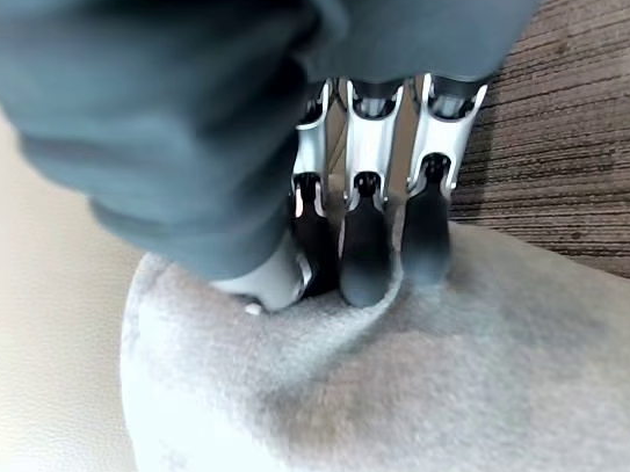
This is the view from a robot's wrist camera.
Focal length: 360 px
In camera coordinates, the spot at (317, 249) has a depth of 4.4 inches.
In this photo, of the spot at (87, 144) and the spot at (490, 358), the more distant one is the spot at (490, 358).
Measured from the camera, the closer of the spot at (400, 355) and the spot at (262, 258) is the spot at (262, 258).
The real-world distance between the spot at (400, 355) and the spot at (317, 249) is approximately 1.5 inches.
